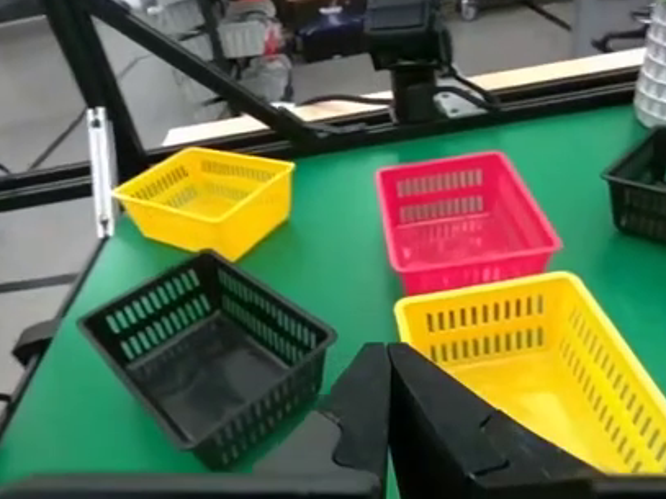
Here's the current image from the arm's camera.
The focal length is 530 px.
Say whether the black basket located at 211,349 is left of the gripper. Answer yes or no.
yes

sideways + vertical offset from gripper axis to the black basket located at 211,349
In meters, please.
left 0.102 meters, down 0.135 meters

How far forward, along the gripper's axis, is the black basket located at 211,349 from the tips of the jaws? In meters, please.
about 0.252 meters

